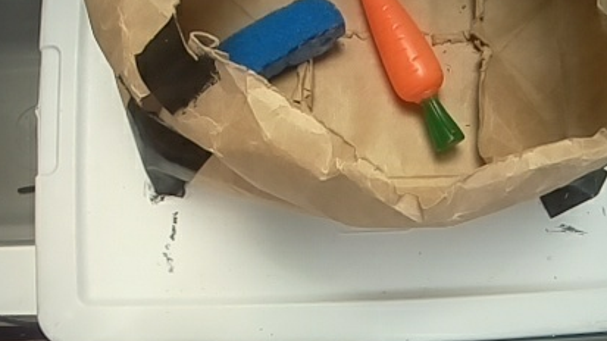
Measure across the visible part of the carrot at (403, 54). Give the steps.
Physical size: about 3.0 cm
Edge pixels: (381, 64), (430, 44)
Size in the image = sqrt((430 - 381)^2 + (64 - 44)^2) = 53 px
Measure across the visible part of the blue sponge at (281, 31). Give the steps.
Physical size: about 3.3 cm
Edge pixels: (271, 12), (298, 64)
Size in the image = sqrt((298 - 271)^2 + (64 - 12)^2) = 59 px
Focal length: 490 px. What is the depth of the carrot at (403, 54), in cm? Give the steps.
Depth = focal length * physical size / size in the image = 490 * 3.0 / 53 = 27.7 cm
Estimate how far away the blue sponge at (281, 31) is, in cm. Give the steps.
Depth = focal length * physical size / size in the image = 490 * 3.3 / 59 = 27.4 cm
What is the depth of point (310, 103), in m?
0.289
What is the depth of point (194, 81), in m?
0.177
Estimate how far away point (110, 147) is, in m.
0.298
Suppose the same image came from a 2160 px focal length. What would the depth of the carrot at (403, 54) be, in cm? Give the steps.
Depth = focal length * physical size / size in the image = 2160 * 3.0 / 53 = 122.3 cm
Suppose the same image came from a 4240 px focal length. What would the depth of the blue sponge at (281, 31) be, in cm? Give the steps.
Depth = focal length * physical size / size in the image = 4240 * 3.3 / 59 = 237.2 cm
